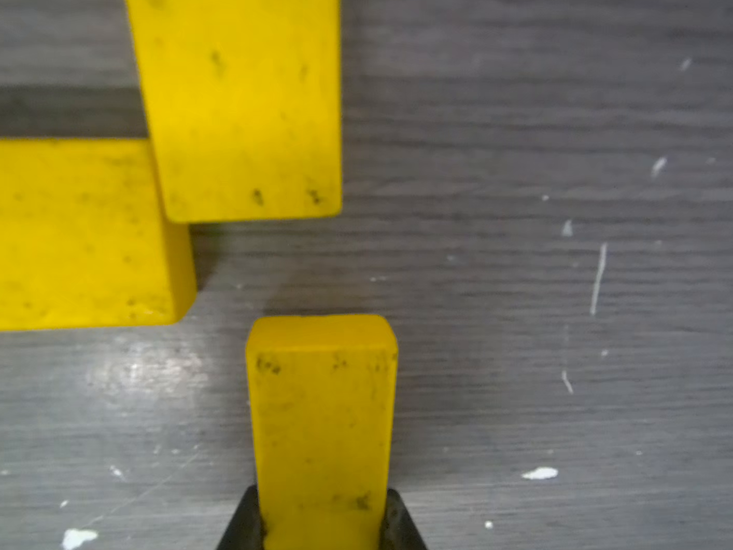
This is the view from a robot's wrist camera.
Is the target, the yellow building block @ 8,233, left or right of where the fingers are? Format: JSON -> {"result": "left"}
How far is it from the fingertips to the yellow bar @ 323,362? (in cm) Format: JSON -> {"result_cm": 5.0}
